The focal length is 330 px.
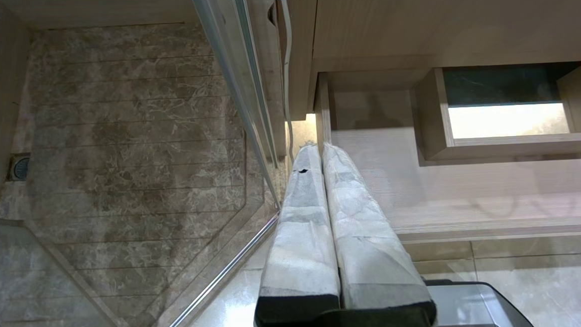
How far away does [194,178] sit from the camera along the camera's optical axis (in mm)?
990

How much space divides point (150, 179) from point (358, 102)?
0.651 metres

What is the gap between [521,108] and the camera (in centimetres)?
85.2

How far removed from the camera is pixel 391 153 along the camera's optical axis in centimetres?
78.2

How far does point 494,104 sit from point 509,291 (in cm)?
53.8

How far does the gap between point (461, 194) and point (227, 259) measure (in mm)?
639

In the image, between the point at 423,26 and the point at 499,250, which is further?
the point at 499,250

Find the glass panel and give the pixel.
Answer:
(240, 96)

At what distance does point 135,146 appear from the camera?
1.018 m

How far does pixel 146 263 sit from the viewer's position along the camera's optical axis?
91.7 cm

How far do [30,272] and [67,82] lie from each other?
602 mm

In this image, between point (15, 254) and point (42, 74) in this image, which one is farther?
point (42, 74)

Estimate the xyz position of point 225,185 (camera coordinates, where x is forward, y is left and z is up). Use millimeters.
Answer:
(985, 198, -68)

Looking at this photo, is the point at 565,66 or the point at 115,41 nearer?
the point at 565,66

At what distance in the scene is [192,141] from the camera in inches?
40.27

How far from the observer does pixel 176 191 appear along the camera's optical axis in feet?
3.209

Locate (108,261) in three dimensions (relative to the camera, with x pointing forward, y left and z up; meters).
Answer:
(0.920, 0.523, -0.282)

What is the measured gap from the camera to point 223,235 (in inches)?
37.09
